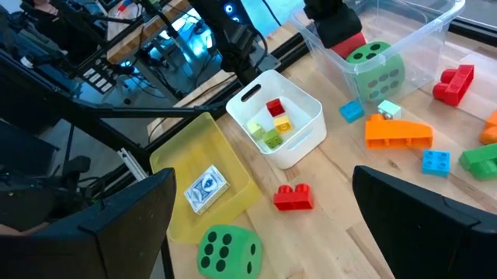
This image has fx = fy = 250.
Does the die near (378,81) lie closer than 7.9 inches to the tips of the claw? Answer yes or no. no
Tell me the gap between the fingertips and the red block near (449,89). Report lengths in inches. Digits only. 17.5
